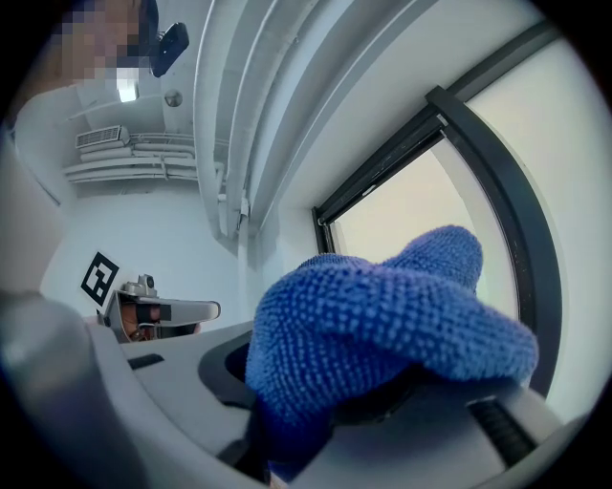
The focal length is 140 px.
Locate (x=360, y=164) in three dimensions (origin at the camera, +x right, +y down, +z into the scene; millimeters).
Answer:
(274, -412, 667)

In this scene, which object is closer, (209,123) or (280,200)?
(209,123)

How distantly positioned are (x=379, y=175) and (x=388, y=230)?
0.25 meters

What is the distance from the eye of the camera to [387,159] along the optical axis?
503 mm

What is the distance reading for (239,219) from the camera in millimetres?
1350

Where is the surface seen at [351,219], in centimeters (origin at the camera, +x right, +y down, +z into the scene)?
(25.6, -14.9, 82.4)

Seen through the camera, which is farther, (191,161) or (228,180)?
(191,161)

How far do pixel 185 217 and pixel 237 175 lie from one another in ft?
4.39

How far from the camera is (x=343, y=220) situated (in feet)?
2.89

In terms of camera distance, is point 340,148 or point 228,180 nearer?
point 340,148

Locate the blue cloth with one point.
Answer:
(383, 324)

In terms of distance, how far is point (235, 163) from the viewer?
0.74m

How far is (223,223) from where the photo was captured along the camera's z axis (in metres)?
1.69

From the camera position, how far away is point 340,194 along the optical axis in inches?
32.12

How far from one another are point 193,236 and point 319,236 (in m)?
1.59

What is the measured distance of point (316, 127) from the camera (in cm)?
49.6

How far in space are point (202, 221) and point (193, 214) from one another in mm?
160

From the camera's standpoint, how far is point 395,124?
0.44 metres
